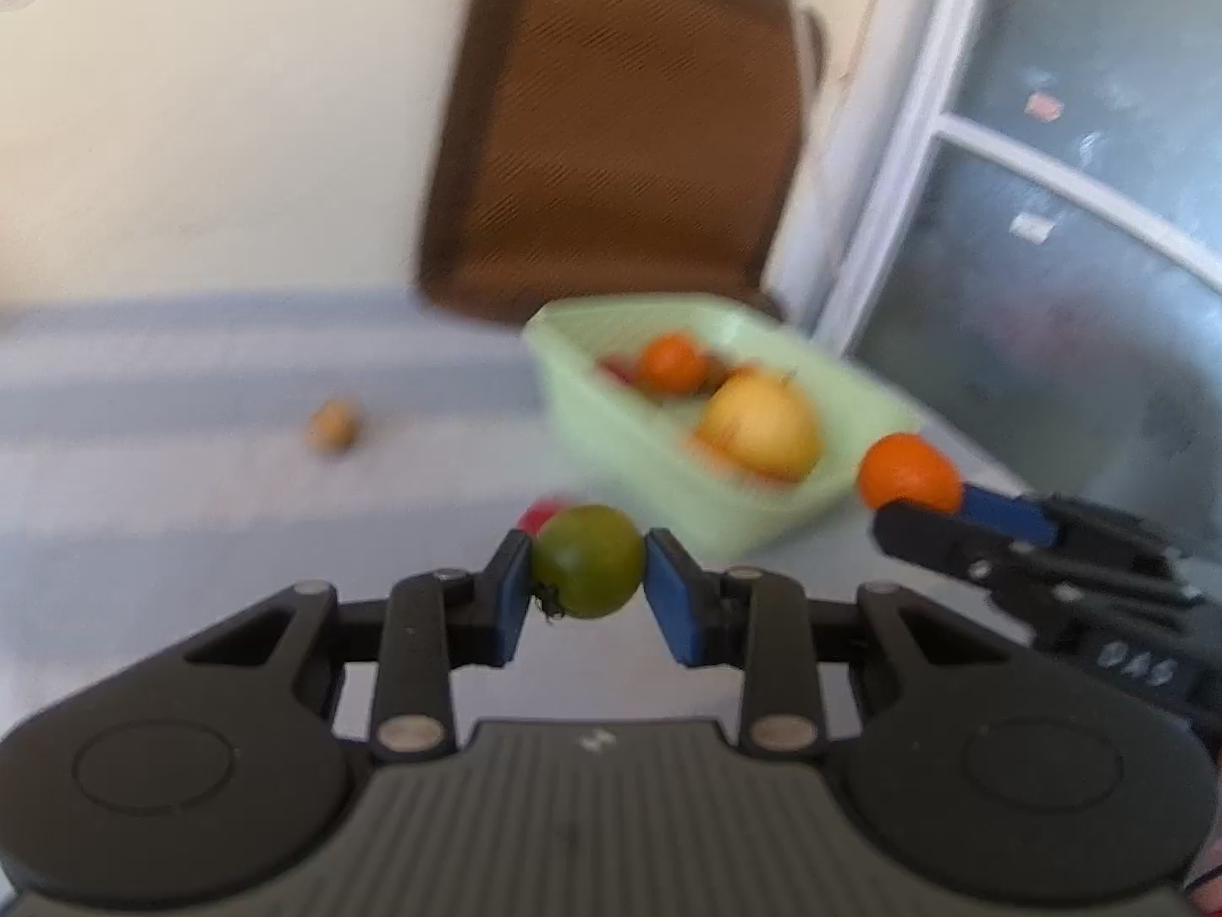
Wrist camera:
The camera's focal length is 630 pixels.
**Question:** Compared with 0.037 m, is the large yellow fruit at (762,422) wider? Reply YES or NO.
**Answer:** YES

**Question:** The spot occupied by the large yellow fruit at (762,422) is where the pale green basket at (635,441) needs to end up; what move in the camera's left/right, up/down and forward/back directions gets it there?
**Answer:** Right: 0.06 m, then up: 0.01 m, then forward: 0.03 m

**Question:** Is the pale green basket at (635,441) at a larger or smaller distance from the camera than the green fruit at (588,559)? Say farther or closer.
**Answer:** Farther

